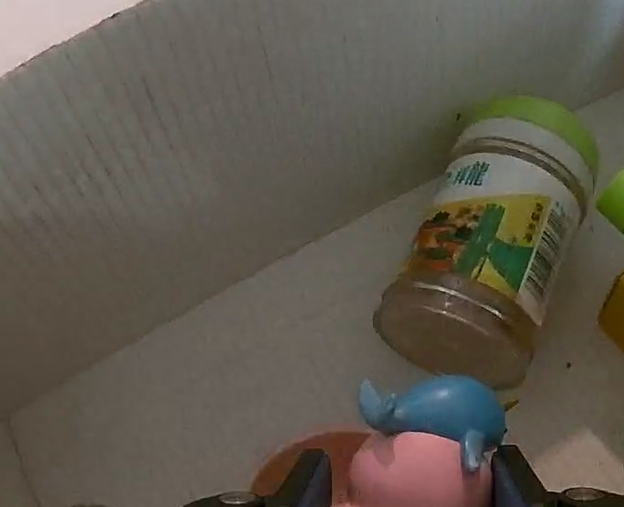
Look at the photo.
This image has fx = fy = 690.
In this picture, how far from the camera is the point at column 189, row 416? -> Roughly 0.21 meters.
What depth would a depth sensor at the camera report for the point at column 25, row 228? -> Roughly 0.16 meters.
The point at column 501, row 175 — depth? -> Roughly 0.18 meters.
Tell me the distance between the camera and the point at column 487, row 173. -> Roughly 0.19 meters.
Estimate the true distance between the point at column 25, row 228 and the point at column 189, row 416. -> Roughly 0.08 meters.
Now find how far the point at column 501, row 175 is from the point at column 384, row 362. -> Roughly 0.07 meters.
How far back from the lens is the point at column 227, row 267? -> Roughly 0.22 meters.
